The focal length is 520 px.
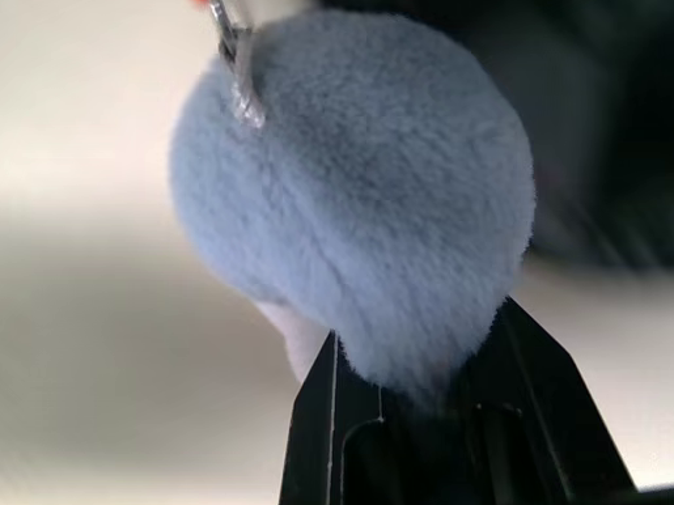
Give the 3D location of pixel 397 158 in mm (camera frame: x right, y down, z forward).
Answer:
(8, -12, 64)

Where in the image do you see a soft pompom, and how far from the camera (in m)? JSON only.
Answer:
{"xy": [355, 217], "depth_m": 0.063}

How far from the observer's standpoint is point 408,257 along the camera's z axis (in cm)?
6.3

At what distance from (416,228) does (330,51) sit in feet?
0.086

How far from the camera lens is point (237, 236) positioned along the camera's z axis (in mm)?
67

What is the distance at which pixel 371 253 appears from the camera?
63mm

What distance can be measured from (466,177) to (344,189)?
0.051 ft

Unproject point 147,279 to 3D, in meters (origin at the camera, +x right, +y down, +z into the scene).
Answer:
(-0.045, 0.006, 0.124)

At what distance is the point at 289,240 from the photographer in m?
0.065

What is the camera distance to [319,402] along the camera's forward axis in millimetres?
65

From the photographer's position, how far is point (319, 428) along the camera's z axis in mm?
63

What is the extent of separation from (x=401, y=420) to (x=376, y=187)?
30 mm

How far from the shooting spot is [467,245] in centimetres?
6.4

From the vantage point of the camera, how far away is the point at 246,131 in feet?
0.219

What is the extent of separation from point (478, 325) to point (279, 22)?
0.049 meters
